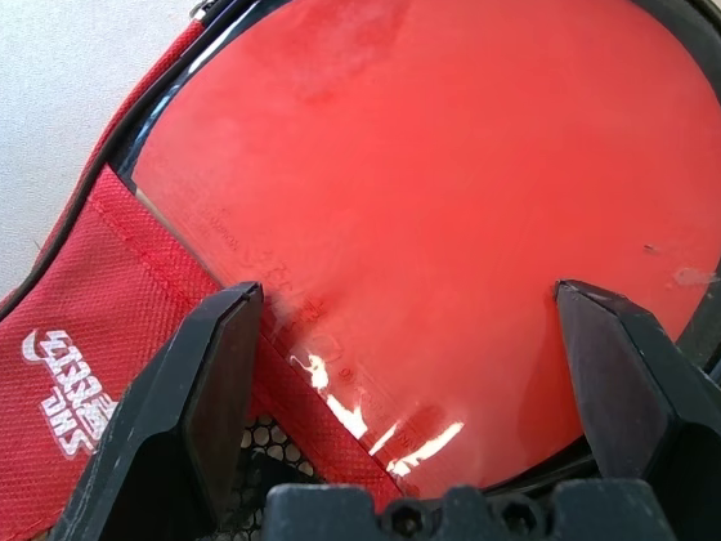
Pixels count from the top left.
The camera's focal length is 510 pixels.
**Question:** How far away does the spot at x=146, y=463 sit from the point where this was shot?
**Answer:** 7.2 centimetres

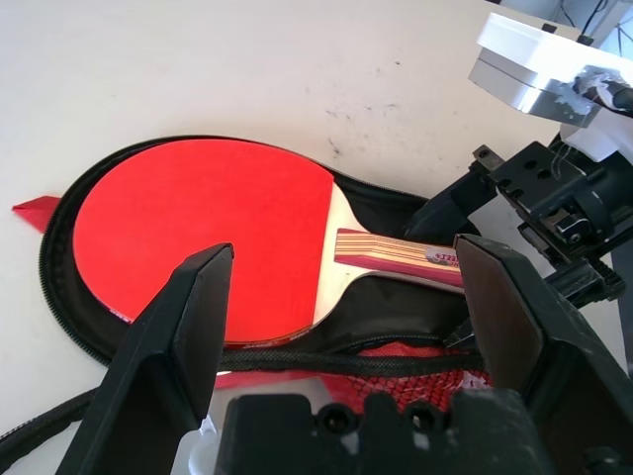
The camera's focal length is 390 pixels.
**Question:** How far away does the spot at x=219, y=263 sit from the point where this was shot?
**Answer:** 11.2 centimetres

